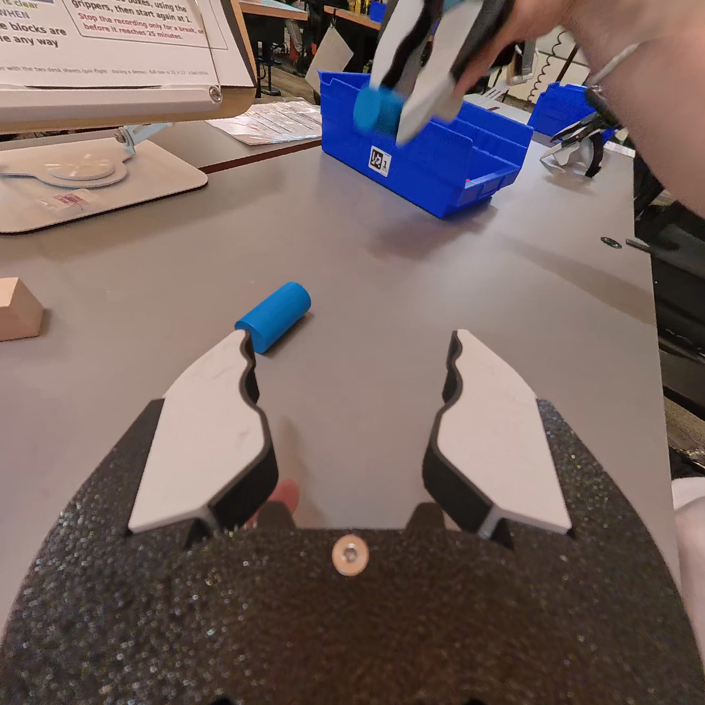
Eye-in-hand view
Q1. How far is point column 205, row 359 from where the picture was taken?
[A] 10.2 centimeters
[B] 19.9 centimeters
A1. [A]

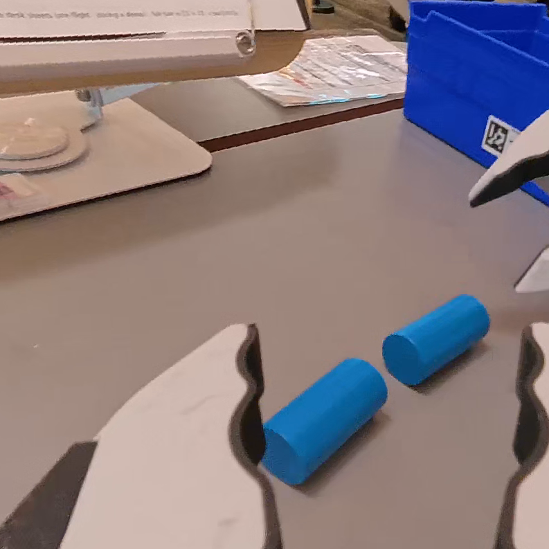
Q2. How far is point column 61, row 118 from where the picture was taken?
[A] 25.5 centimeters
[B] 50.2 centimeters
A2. [B]

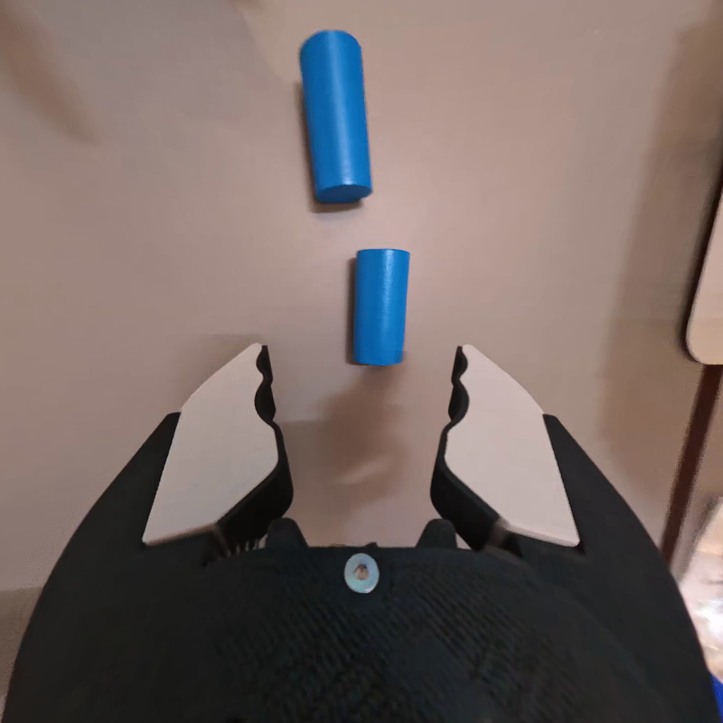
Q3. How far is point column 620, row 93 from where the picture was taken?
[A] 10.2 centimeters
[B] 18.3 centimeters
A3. [B]

